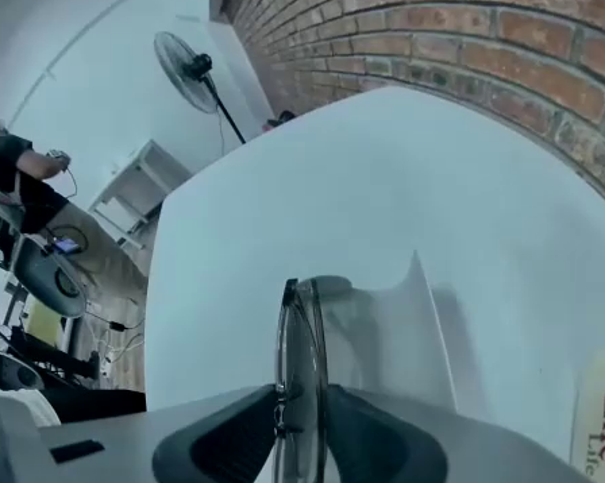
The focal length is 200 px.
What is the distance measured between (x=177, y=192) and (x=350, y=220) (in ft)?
1.26

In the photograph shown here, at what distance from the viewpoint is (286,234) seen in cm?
25.7

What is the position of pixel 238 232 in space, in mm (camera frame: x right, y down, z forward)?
(-90, -14, 285)

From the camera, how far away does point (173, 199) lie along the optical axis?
40.7cm

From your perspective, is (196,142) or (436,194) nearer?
(436,194)

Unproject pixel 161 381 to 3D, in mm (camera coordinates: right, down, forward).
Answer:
(-191, 176, 198)

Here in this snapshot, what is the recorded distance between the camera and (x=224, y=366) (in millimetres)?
188

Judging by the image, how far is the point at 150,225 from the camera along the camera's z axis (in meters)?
2.14

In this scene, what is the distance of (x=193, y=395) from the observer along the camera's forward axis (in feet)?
0.58

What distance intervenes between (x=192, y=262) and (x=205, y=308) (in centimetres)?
8.4

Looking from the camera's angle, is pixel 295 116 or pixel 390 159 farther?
pixel 295 116

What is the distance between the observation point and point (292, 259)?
235 mm

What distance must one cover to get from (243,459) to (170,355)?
0.748 ft

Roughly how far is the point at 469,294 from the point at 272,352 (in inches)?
8.01

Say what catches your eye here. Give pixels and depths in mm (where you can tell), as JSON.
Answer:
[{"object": "open grey glasses case", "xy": [413, 336]}, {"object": "white table", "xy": [278, 180], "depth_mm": 317}]

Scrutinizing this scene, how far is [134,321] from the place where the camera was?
1.45 metres

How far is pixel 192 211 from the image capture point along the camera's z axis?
1.163ft

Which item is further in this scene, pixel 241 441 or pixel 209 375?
pixel 209 375
